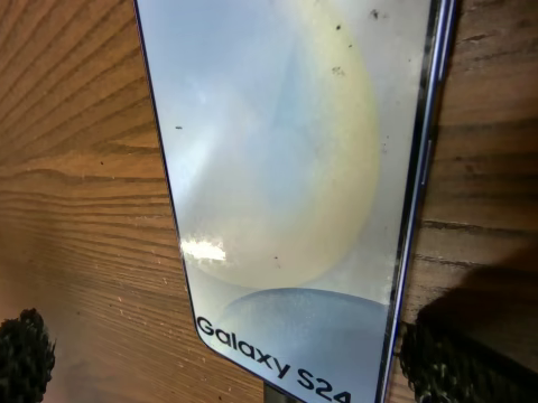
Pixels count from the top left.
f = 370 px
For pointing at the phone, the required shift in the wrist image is up.
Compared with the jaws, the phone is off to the right.
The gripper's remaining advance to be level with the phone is 1.1 cm.
